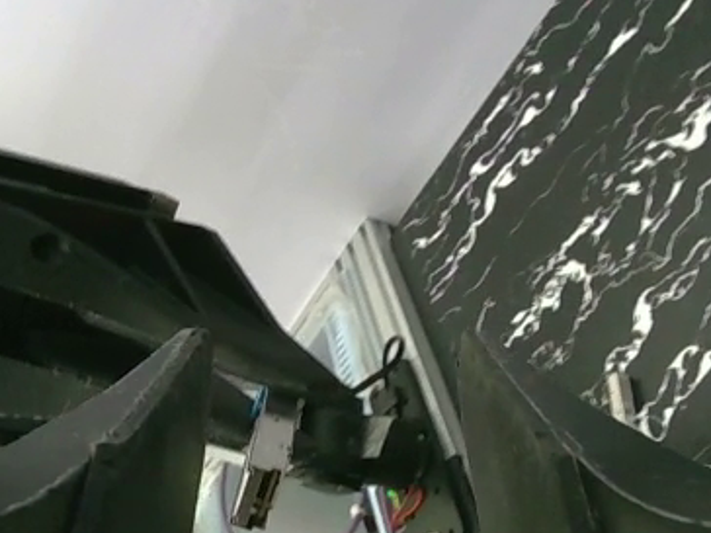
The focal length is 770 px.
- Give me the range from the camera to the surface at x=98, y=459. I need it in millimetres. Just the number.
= 84
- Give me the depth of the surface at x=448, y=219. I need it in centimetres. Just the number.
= 78.3
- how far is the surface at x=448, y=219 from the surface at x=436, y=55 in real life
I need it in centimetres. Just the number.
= 17.1
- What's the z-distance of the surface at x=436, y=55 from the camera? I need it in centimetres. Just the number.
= 78.8
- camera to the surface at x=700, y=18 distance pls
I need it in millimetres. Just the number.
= 566
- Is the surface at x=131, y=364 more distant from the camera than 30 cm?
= No.
